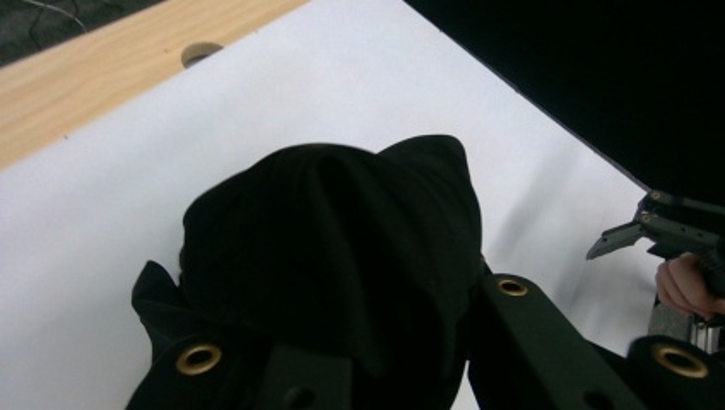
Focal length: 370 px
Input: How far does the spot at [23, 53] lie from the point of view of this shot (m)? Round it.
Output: 0.98 m.
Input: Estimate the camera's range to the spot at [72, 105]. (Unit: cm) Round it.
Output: I'd estimate 31 cm.
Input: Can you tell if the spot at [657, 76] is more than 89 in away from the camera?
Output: no
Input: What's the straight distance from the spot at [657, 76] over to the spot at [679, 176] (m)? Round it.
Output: 0.30 m
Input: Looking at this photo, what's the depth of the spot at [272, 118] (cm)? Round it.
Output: I'd estimate 34 cm.
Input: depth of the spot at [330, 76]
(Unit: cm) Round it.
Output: The camera is 39 cm from the spot at [330, 76].
